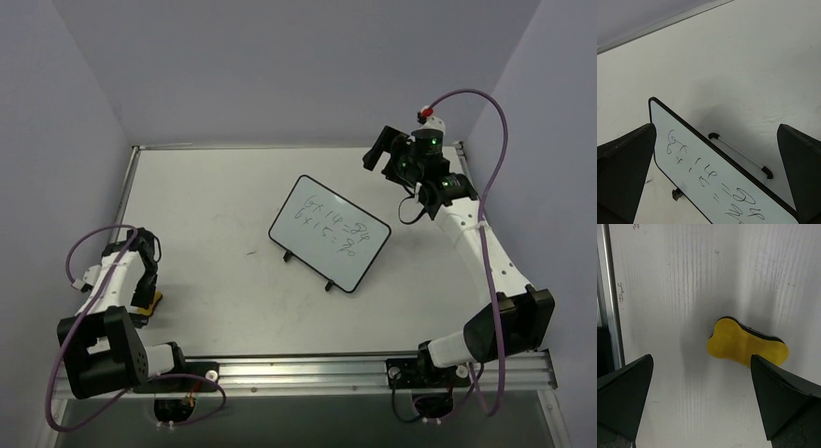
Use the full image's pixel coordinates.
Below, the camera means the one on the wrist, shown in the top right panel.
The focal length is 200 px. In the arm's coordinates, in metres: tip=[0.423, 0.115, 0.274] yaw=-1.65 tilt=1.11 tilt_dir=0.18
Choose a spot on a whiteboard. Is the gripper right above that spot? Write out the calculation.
Whiteboard: at (702, 178)
Spot straight below the gripper: (780, 132)
Error right in the image ≈ -0.114 m
Error up in the image ≈ -0.077 m
Image right, in the arm's axes = (cos(yaw), sin(yaw)) = (cos(-1.65), sin(-1.65)) = (-0.079, -0.997)
Image up, in the arm's axes = (-sin(yaw), cos(yaw)) = (0.997, -0.079)
Move = error right × image right + error up × image up = -0.114 × (-0.079, -0.997) + (-0.077) × (0.997, -0.079) = (-0.068, 0.120) m
Goal = tip + move = (0.423, 0.115) + (-0.068, 0.120) = (0.355, 0.235) m
Distance to move = √((-0.068)² + 0.120²) = 0.138 m
Lined up (within 0.02 m)? 0.138 ≥ 0.02, so no
